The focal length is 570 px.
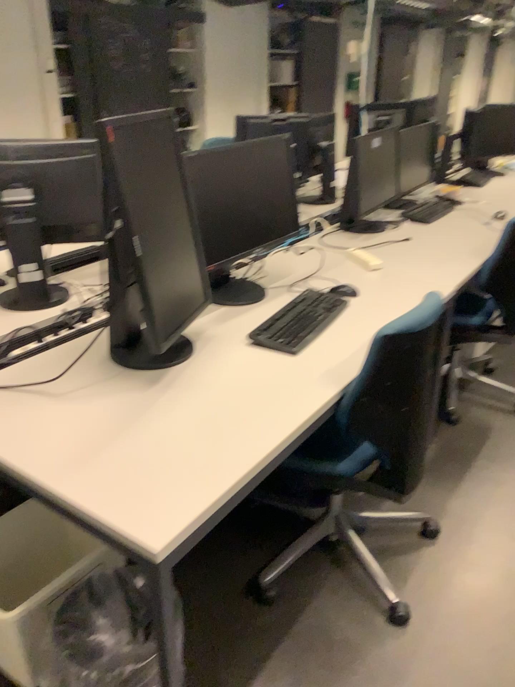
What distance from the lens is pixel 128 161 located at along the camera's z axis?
1.34 meters

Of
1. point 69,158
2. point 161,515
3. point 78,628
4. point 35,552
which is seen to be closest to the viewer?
point 161,515

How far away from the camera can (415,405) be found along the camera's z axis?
62.8 inches

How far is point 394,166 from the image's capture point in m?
3.24

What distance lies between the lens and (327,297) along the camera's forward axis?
2055 millimetres

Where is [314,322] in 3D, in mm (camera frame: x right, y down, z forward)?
(188, -46, 1857)

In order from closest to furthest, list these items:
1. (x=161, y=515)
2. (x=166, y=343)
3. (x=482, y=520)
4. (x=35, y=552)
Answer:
(x=161, y=515) < (x=166, y=343) < (x=35, y=552) < (x=482, y=520)

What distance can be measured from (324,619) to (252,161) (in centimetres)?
149

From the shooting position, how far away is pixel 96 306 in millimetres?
2006

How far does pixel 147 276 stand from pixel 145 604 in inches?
31.9

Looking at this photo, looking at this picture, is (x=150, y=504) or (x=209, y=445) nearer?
(x=150, y=504)

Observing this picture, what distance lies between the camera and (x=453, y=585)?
1808 mm

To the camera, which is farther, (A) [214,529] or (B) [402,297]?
(B) [402,297]

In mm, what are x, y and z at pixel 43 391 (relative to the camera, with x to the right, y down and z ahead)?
(-547, 143, 1455)

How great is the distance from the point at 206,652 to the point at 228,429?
73 cm

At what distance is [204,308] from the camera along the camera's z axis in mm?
1905

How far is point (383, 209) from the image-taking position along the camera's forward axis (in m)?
3.31

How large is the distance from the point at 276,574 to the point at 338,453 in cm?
45

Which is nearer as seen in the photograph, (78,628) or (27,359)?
(78,628)

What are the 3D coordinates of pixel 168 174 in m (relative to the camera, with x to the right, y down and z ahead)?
(-0.24, -0.45, 1.59)

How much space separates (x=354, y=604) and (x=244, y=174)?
1426 mm

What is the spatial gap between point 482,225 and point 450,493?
63.3 inches

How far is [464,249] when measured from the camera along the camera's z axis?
2.72 m
